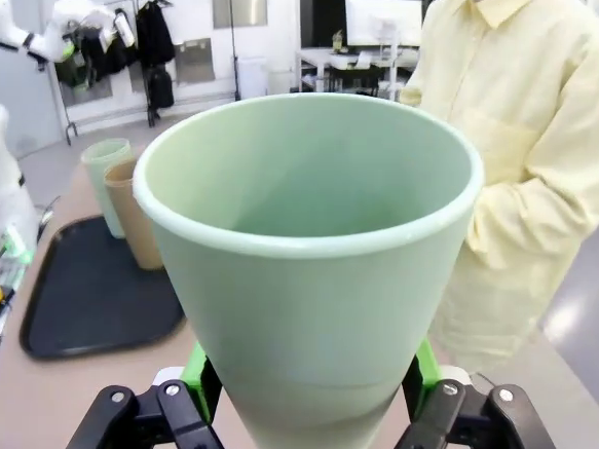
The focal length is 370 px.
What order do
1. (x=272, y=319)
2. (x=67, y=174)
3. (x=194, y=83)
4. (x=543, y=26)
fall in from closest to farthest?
(x=272, y=319), (x=543, y=26), (x=67, y=174), (x=194, y=83)

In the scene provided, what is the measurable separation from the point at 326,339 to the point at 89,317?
0.498 m

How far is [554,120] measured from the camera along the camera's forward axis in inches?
16.36

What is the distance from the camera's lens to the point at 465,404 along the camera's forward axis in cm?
9.2

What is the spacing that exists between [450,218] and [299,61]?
403.2cm

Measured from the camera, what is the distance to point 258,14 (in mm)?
3689

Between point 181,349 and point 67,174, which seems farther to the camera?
point 67,174

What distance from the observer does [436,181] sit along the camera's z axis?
0.099m

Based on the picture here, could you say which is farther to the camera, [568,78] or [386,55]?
[386,55]

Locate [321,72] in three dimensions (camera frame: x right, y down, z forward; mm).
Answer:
(177, -1265, 2923)

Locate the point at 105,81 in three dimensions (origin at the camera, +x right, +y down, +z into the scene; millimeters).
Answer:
(-2169, -1602, 3563)

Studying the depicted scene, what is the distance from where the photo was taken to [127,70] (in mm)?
3594

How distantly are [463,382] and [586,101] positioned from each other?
47.3 cm

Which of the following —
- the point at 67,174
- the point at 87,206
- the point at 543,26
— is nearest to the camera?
the point at 543,26

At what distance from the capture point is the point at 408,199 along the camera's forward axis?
11.2cm

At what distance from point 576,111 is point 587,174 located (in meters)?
0.088

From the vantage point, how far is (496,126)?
0.481 metres

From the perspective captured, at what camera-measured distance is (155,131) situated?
3.563 metres

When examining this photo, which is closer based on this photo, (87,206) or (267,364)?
(267,364)

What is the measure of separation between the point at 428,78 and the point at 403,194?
2.028ft

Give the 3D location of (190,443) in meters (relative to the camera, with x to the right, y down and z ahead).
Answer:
(-0.028, 0.055, 0.080)

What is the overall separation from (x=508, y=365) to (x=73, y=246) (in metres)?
1.580

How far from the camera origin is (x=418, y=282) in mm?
70
